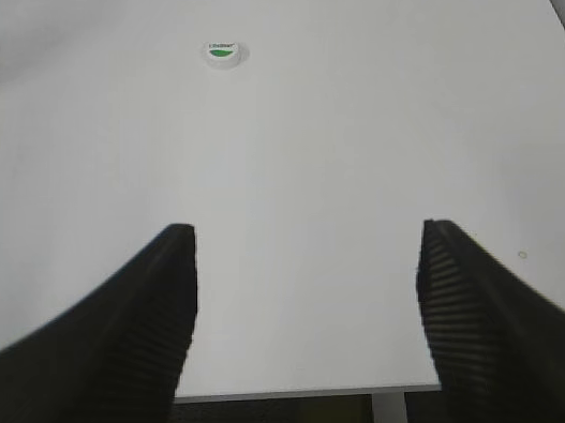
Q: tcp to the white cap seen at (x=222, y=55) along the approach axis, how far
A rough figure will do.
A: 37 cm
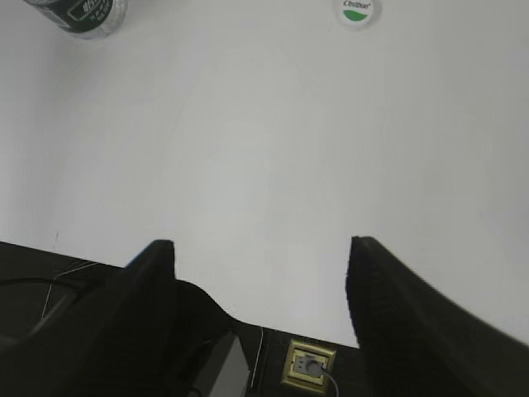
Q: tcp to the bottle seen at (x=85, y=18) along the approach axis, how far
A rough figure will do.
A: 31 cm
